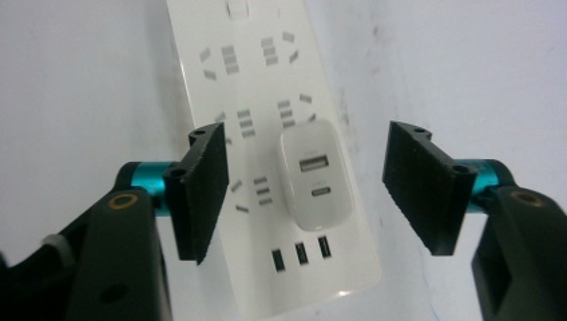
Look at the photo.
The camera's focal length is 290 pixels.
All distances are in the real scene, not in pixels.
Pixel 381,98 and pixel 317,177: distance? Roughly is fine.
around 3 inches
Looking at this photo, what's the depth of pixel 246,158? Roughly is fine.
around 7 inches
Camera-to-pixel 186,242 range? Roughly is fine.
around 3 inches
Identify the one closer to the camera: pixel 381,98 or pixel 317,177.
pixel 317,177
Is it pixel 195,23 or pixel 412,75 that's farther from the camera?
pixel 412,75
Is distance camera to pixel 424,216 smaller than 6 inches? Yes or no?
yes
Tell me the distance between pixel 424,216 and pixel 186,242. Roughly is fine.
around 3 inches
